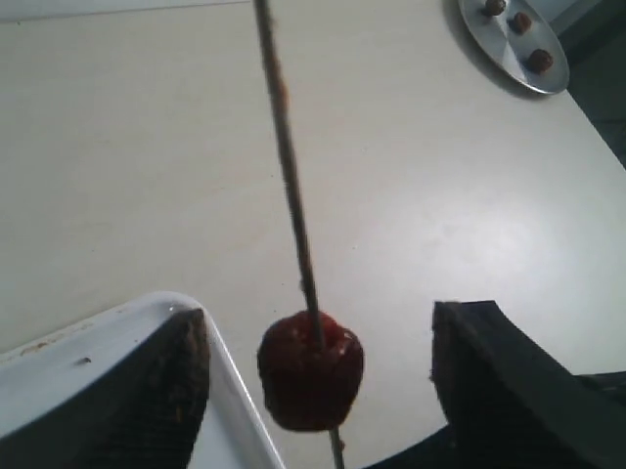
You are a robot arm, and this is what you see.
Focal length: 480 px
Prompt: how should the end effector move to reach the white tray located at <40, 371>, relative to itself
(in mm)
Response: For the jaws to reach the white tray located at <40, 371>, they need to travel 139 mm left, 91 mm down and 102 mm forward.

